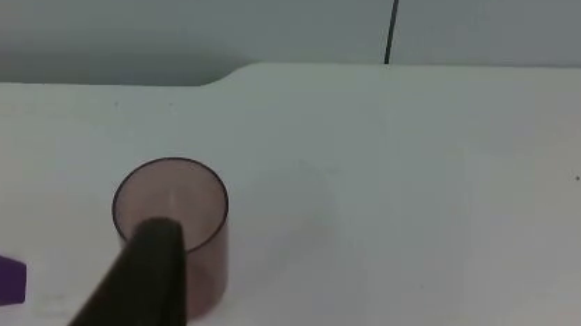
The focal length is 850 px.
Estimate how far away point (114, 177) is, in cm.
64.3
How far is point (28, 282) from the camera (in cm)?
58.1
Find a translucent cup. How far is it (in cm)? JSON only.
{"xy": [177, 188], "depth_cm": 53.6}
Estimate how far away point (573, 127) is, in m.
0.665
